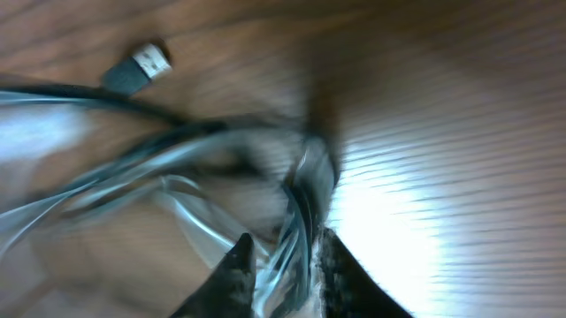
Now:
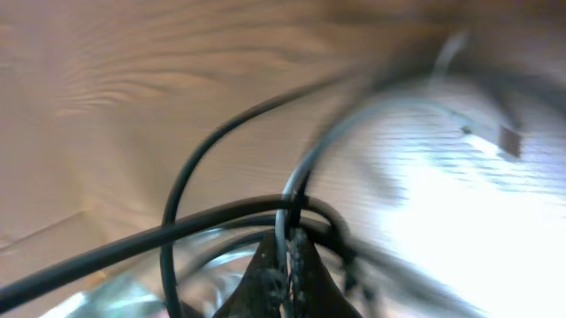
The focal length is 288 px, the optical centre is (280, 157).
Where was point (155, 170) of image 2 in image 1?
out of view
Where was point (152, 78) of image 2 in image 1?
out of view
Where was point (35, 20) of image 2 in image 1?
out of view
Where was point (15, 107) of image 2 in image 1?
out of view
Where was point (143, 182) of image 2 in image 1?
out of view
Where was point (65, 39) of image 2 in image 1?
out of view
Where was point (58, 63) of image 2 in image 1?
out of view
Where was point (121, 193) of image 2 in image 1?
out of view
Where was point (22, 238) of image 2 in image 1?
out of view
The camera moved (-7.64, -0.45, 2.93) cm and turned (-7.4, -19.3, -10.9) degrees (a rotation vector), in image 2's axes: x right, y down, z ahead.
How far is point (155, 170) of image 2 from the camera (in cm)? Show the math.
Match in image 1: out of view, so can't triangulate
Estimated depth ≈ 39.2 cm
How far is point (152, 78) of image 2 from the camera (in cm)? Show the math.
Match in image 1: out of view, so can't triangulate
Estimated depth ≈ 30.5 cm
